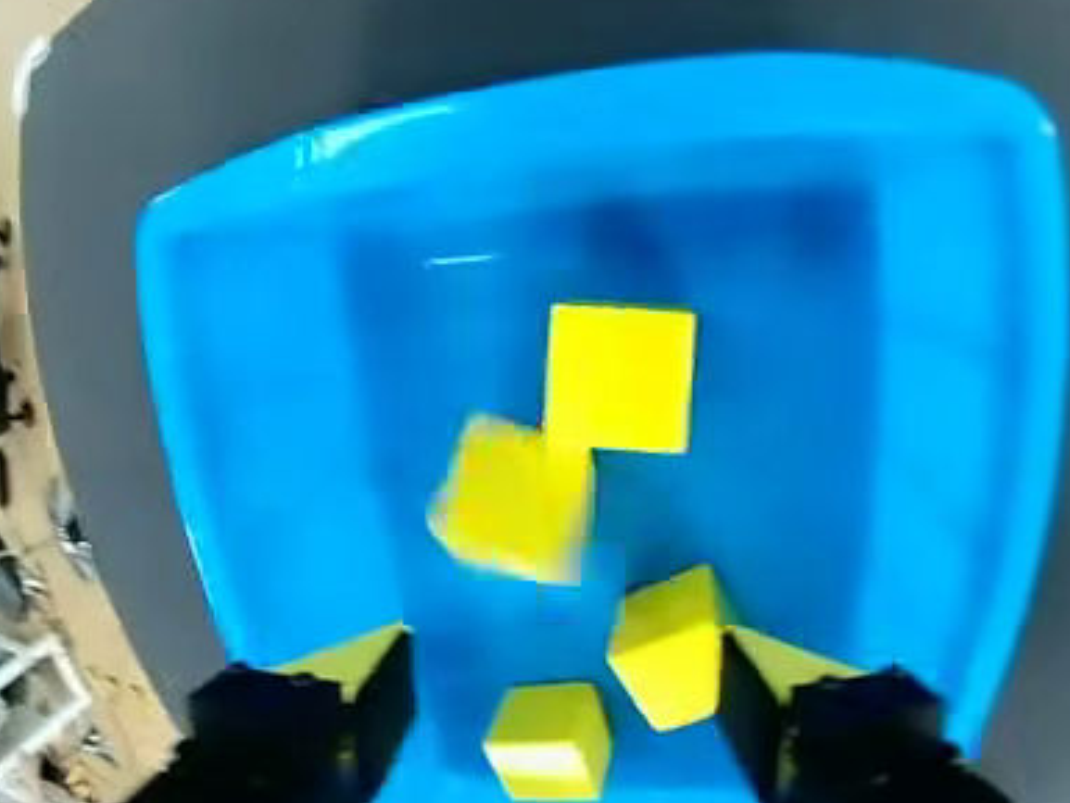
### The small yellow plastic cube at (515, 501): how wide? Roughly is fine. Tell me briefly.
Roughly 0.03 metres.

